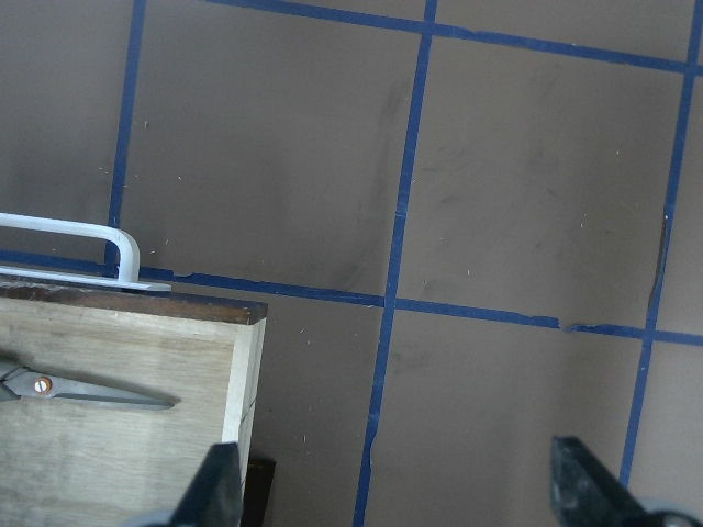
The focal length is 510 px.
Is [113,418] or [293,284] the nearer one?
[113,418]

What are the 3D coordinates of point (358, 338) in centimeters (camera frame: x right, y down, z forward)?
(0.5, 6.4, 44.9)

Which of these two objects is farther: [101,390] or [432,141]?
[432,141]

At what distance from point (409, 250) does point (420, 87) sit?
14.0 centimetres

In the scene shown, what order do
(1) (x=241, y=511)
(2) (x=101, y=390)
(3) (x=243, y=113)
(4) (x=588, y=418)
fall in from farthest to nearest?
(4) (x=588, y=418), (3) (x=243, y=113), (2) (x=101, y=390), (1) (x=241, y=511)

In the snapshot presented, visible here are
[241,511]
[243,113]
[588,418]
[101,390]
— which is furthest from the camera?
[588,418]

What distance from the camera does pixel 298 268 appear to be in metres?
0.44

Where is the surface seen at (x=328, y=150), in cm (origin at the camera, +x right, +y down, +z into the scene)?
(-2.0, -9.8, 43.7)

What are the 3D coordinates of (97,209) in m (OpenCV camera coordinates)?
(-0.217, -0.048, 0.433)

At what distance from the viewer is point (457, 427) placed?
0.46 metres

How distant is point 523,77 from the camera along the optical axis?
43.9cm

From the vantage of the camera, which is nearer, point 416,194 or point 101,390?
point 101,390

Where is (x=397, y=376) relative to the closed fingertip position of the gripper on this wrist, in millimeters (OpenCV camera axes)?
(27, 40, 293)

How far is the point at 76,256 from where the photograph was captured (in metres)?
0.44

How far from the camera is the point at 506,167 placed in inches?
17.49

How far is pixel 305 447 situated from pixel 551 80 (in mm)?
387

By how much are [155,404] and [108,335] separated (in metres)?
0.05

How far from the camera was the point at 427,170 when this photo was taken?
44.2cm

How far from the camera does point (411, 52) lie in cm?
43.4

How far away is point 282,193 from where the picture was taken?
0.44 m

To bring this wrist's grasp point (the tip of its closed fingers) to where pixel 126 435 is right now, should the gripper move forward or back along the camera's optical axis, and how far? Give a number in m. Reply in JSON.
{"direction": "forward", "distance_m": 0.164}

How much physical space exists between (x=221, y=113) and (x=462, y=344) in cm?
28.9

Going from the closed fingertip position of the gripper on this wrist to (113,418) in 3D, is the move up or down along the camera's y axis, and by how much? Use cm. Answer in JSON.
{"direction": "down", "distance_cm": 4.0}

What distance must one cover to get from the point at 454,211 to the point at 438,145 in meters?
0.06

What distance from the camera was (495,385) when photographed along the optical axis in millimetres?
457

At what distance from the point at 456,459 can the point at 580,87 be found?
0.35 metres

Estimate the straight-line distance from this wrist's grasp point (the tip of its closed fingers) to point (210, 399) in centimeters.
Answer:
19.8
